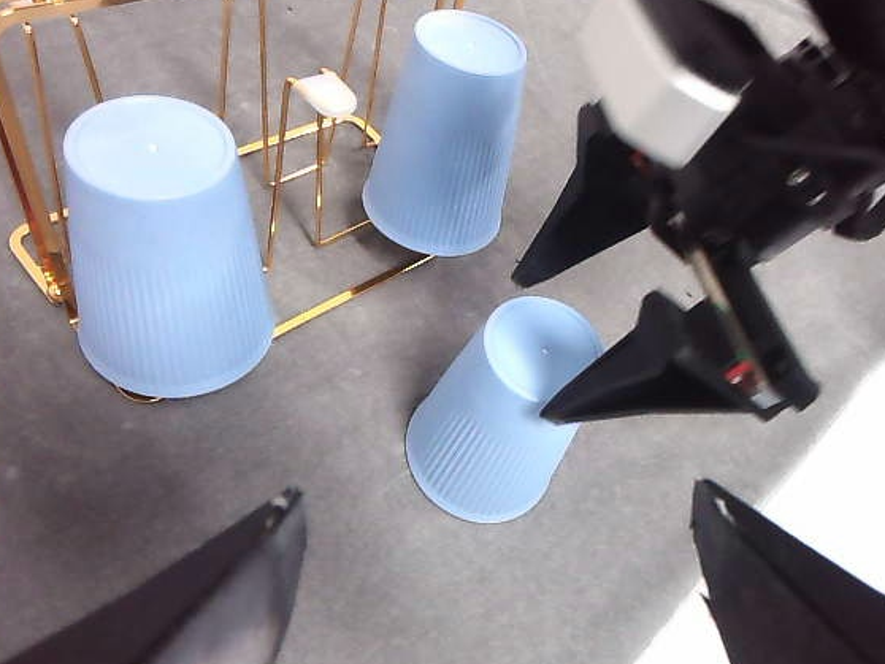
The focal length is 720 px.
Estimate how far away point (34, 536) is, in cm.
31.3
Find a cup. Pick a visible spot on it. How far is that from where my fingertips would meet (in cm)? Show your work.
Where the fingertips would meet: pixel (506, 506), depth ≈ 12.3 cm
Cup: pixel (433, 190), depth ≈ 37.6 cm
Ahead = object depth - fingertip depth = 37.6 - 12.3 = 25.3 cm
Right of the fingertips ≈ -3.6 cm
Down from the fingertips ≈ -10.4 cm
Straight-line distance = sqrt(ahead^2 + right^2 + down^2) = sqrt(25.3^2 + (-3.6)^2 + (-10.4)^2) = 27.6 cm
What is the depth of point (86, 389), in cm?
35.3
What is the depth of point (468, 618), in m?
0.35
